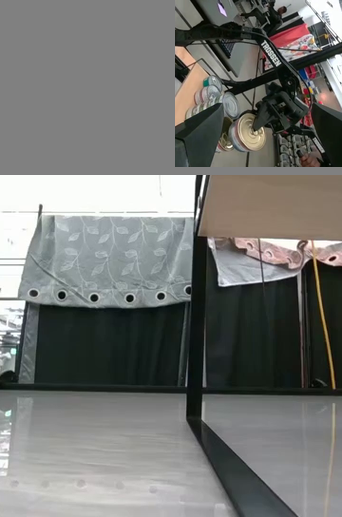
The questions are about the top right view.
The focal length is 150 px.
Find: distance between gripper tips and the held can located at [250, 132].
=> 28.2 centimetres
